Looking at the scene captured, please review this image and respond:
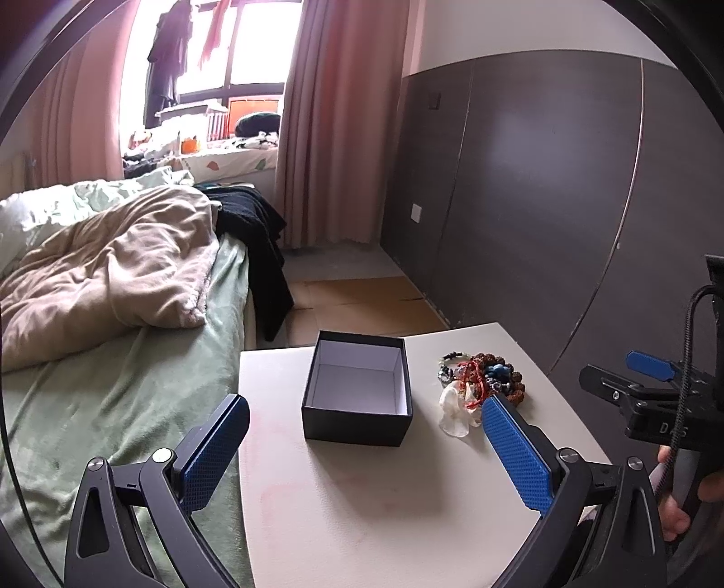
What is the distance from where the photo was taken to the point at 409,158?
137.2 cm

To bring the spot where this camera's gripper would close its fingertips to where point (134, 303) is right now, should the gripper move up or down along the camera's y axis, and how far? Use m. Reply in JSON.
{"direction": "up", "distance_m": 0.052}

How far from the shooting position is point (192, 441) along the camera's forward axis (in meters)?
0.070

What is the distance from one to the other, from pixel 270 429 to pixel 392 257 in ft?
5.143

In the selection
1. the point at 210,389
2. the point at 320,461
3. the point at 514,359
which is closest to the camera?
the point at 320,461

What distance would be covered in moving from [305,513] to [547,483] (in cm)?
22.9

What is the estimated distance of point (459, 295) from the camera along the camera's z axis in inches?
44.97

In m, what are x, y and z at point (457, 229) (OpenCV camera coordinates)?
(0.396, -0.358, 1.099)

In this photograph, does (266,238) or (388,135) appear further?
(388,135)

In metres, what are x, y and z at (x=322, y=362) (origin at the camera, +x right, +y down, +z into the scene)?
(-0.056, 0.064, 0.365)

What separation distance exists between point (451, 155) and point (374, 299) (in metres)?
0.776

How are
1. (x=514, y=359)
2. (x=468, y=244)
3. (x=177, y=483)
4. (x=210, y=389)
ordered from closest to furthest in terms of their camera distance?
(x=177, y=483), (x=210, y=389), (x=514, y=359), (x=468, y=244)

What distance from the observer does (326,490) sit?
0.228 meters

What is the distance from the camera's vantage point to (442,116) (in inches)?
40.53

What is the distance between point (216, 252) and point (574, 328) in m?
0.961

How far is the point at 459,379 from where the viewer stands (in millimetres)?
354

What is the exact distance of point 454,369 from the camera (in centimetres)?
38.1

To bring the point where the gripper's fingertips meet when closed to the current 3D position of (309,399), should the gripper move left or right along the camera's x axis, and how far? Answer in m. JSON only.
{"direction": "left", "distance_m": 0.058}

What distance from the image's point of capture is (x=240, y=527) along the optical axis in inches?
7.08

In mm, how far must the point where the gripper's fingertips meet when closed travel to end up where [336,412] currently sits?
129

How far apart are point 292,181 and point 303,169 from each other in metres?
0.092

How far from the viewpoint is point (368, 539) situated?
0.190m

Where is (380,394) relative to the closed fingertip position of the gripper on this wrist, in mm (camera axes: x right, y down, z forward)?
(21, 65, 206)

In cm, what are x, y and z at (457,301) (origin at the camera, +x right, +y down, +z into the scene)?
(40.2, -5.7, 116.0)

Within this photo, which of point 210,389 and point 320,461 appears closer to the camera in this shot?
point 320,461

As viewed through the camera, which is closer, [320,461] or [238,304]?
[320,461]

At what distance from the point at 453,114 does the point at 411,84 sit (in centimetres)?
52.5
